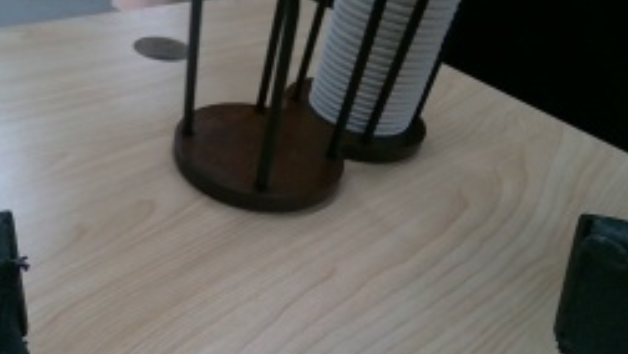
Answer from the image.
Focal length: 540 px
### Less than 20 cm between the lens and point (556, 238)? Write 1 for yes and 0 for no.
0

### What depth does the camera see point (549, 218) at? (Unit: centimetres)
Maybe 37.9 cm.

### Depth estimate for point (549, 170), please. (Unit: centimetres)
Point (549, 170) sits about 43.7 cm away.

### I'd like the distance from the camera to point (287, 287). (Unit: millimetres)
Approximately 262 mm.

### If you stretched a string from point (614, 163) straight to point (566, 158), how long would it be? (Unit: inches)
1.7 in or so.

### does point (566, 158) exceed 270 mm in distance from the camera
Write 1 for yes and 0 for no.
1

